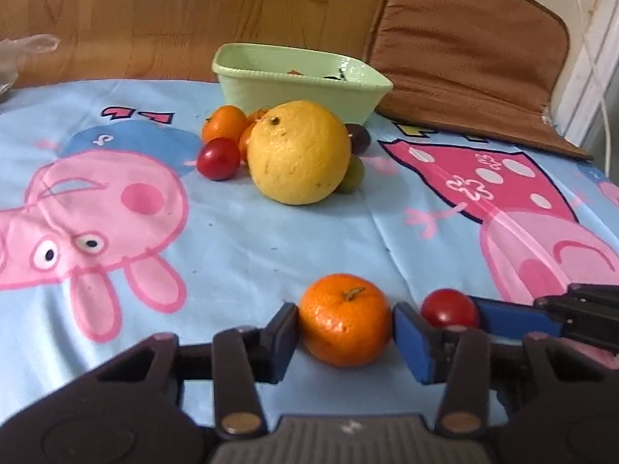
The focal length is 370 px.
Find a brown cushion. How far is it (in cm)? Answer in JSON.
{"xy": [472, 47], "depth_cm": 50.0}
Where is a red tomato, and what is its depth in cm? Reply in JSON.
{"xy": [218, 158], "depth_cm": 22.7}
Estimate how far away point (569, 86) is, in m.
0.602
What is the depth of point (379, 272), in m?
0.203
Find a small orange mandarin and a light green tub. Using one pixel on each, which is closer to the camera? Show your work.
Small orange mandarin: pixel (344, 319), depth ≈ 13.9 cm
Light green tub: pixel (297, 87), depth ≈ 29.8 cm
Compare the depths: 13.9 < 29.8
Closer: small orange mandarin
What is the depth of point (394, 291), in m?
0.195
